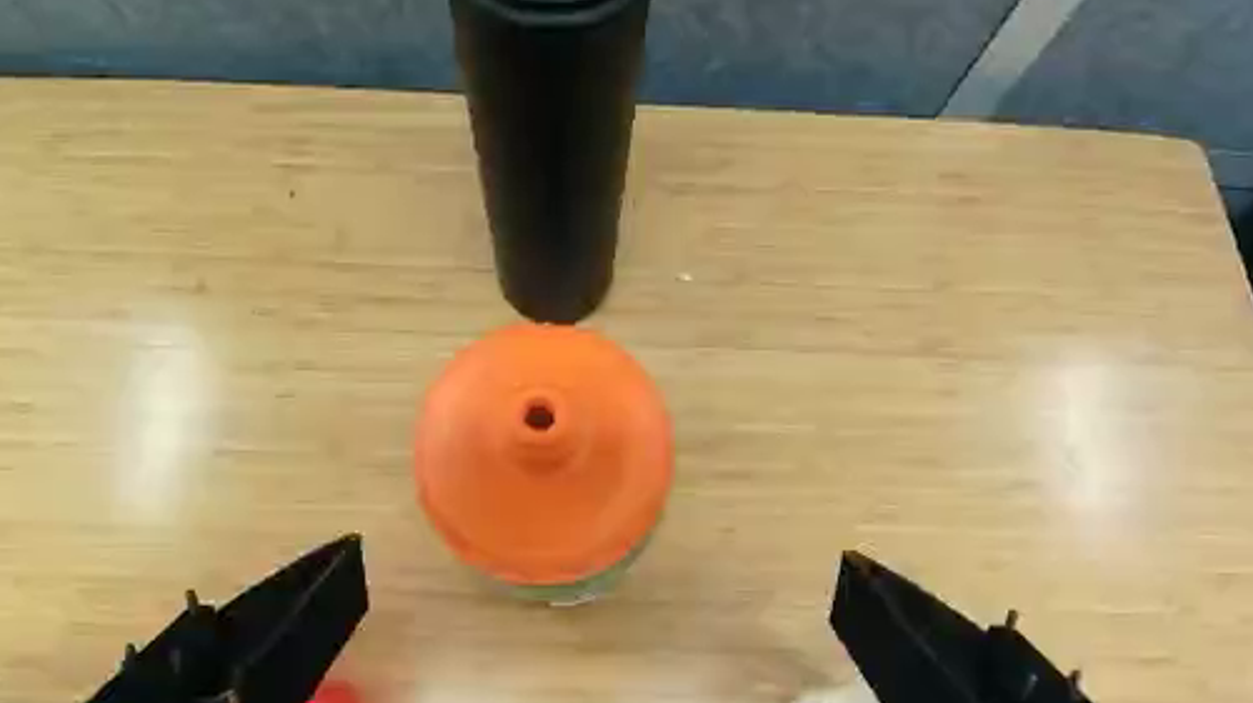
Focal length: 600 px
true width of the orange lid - 6.4 cm
